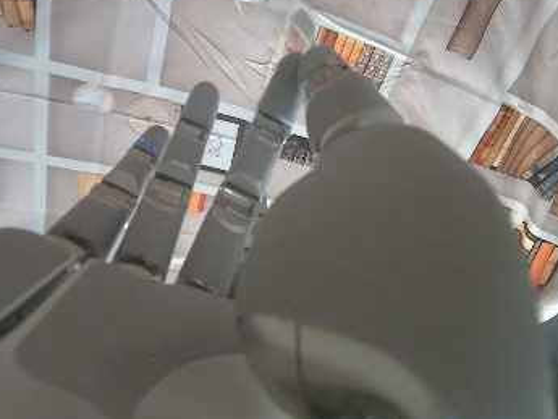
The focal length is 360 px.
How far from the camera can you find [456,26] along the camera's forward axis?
0.579 metres

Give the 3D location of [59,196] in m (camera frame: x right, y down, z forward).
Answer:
(-0.377, -0.021, 0.574)

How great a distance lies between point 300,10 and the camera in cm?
51.0

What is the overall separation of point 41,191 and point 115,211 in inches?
22.28

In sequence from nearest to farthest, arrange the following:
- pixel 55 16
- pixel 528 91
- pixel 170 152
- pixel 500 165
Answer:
pixel 170 152, pixel 55 16, pixel 528 91, pixel 500 165

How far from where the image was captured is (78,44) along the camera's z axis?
465 millimetres

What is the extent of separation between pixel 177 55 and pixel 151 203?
442 millimetres

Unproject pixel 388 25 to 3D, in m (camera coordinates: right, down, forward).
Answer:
(0.159, -0.254, 0.552)

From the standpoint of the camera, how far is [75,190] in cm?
57.5

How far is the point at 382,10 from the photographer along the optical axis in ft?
1.766

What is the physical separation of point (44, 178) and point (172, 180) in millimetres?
548

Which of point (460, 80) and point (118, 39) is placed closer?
point (118, 39)

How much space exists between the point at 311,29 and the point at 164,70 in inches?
8.74

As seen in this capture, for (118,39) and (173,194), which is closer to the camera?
(173,194)

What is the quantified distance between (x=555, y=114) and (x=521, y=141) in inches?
2.48

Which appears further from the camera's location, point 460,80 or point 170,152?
point 460,80

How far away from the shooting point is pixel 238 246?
0.123 meters

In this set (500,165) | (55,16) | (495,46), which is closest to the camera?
(55,16)

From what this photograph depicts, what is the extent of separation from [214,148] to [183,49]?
15.1 centimetres

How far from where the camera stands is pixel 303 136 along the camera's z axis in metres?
0.615

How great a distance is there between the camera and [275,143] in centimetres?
13.8

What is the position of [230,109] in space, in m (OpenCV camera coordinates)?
(-0.080, -0.147, 0.561)

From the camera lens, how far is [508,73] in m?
0.646
